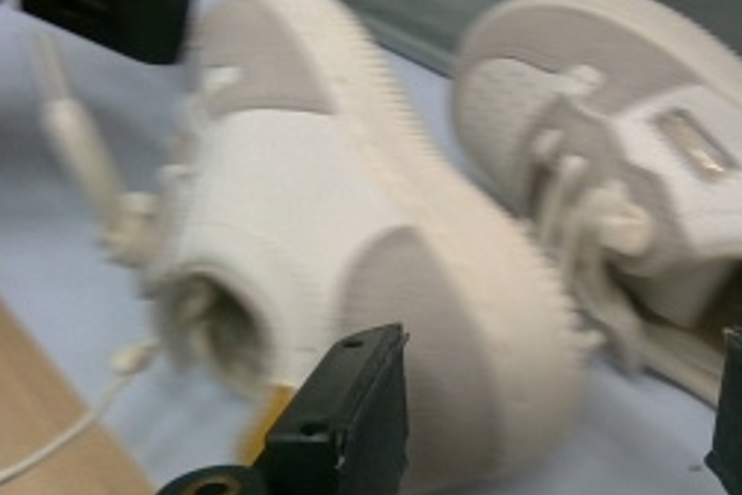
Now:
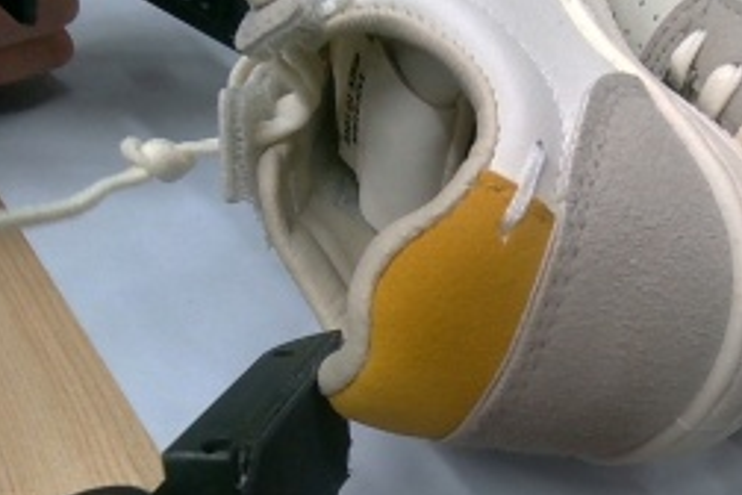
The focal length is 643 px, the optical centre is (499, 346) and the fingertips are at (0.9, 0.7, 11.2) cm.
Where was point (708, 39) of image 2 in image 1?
[562, 136]
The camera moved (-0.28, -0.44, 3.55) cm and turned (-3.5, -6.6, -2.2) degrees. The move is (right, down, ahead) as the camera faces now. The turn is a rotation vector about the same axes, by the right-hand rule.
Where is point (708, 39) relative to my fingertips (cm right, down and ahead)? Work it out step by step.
Match in image 1: (562, 136)
Lens distortion: small
Without the rotation = (562, 136) rotated by (3.5, 6.6, 2.2) degrees = (649, 91)
Parallax in x = 649 - 708 = -59 px
Pixels from centre = 649 - 499 = 150 px
Depth = (focal length · move right - pixels from centre · move ahead) / parallax = (643 · (-0.28) - 150 · 3.55) / (-59) = (-180.04 - 532.5) / (-59) = -712.54 / (-59) = 12.1 cm
Right of the camera = (x - centre x) · depth / focal length = (708 - 499) · 12.1 / 643 = 3.9 cm
Down from the camera = (y - centre y) · depth / focal length = (39 - 346) · 12.1 / 643 = -5.8 cm
Offset = (right, down, depth) - fingertips = (3.9, -5.8, 12.1) - (0.9, 0.7, 11.2) = (3.0, -6.5, 0.9) cm
Would closing now pinch that exact spot? no
